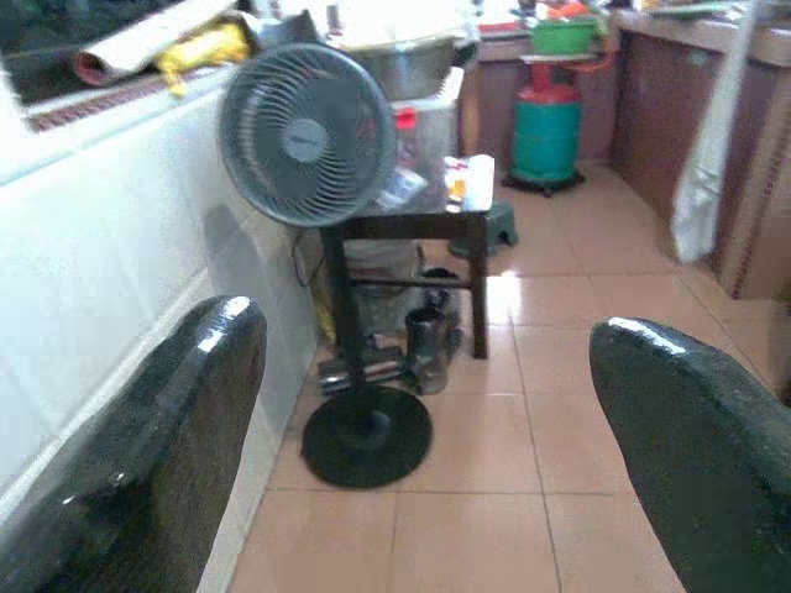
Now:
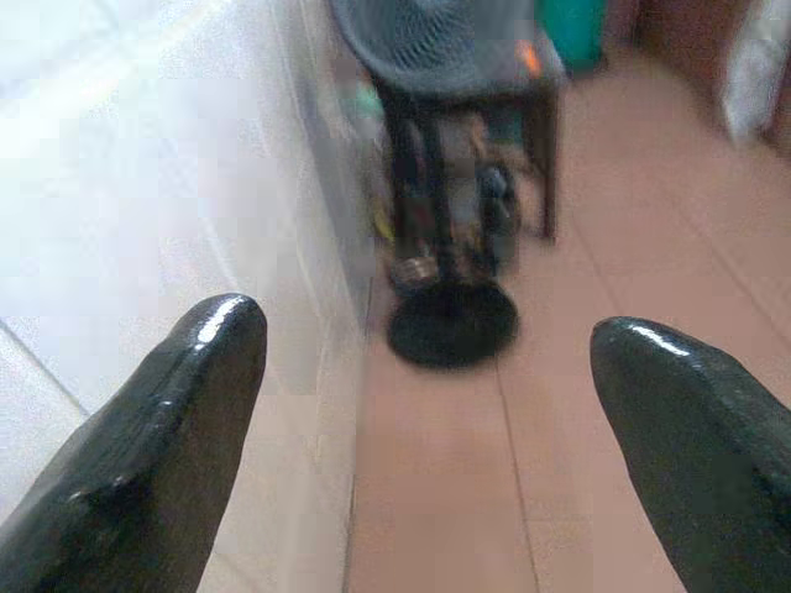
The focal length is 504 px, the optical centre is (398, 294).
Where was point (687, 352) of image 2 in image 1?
on the gripper
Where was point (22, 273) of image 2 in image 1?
out of view
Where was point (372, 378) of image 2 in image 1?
[275, 485]
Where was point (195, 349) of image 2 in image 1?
on the gripper
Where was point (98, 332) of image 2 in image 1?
out of view
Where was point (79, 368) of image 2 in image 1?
out of view
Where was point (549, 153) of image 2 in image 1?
[478, 275]
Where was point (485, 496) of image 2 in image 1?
out of view
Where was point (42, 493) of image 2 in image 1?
on the gripper
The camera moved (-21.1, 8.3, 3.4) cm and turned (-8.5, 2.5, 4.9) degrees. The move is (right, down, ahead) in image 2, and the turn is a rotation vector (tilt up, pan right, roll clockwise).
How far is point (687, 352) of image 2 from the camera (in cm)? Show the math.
Same point in image 1: it moves with the camera, so can't triangulate
Depth by eye ≈ 7.8 cm
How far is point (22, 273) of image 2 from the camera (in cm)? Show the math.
Same point in image 1: out of view, so can't triangulate
Depth by eye ≈ 23.5 cm
